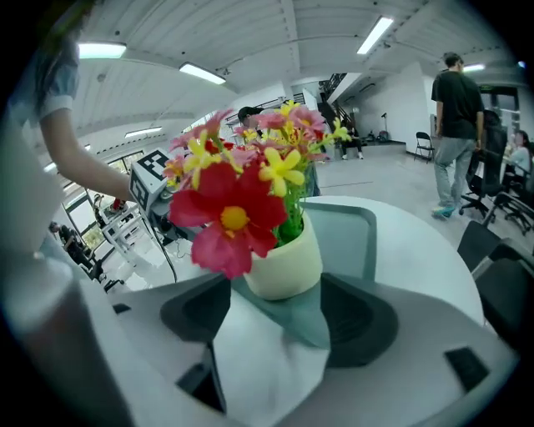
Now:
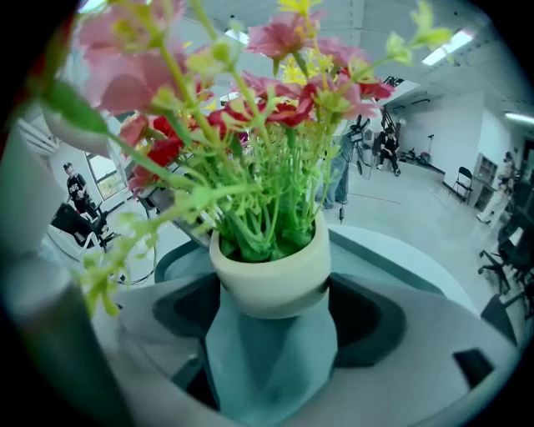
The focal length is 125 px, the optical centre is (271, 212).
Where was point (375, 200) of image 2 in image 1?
[346, 186]
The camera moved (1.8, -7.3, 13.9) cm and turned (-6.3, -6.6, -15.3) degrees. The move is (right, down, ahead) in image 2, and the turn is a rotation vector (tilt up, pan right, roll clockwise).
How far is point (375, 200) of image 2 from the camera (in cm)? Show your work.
Match in image 1: (346, 186)
Lens distortion: too large to triangulate
Estimated depth ≈ 151.4 cm
